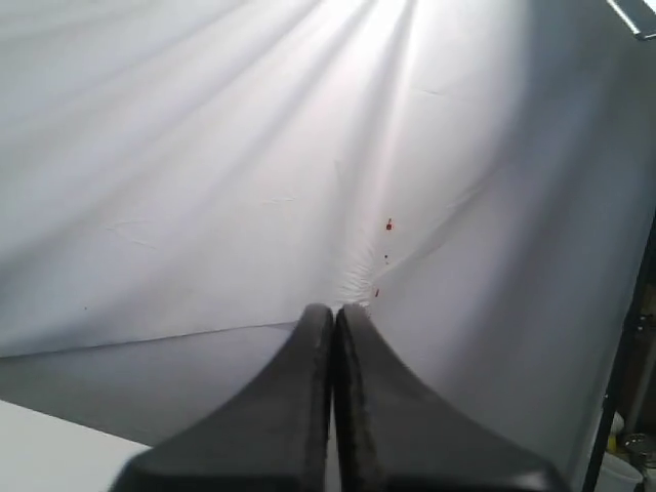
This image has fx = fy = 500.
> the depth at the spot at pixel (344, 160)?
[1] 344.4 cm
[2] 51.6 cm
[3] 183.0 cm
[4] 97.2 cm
[4]
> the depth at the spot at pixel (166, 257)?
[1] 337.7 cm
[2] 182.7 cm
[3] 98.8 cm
[3]
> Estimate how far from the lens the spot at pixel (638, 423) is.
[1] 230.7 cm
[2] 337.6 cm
[2]
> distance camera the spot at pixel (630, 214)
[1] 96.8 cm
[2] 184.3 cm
[1]
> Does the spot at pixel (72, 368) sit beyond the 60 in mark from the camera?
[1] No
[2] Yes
[1]
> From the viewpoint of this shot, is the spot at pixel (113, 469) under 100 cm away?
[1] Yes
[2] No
[1]
